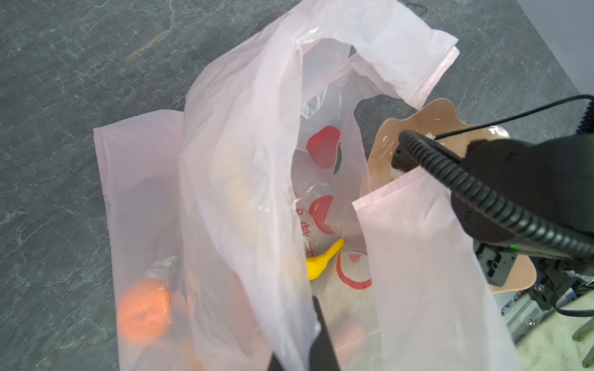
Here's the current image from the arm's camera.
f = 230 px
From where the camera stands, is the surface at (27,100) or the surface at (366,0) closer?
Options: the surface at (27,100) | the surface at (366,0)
the surface at (366,0)
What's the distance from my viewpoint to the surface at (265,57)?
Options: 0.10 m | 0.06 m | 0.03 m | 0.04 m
0.10 m
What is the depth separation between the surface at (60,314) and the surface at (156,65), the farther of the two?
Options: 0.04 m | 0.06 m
0.06 m
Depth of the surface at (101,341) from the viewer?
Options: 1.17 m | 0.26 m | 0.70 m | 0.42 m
0.26 m
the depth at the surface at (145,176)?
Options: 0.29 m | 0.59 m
0.29 m
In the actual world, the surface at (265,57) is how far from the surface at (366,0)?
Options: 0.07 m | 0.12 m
0.07 m
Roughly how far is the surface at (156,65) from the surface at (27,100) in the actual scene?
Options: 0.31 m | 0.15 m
0.15 m
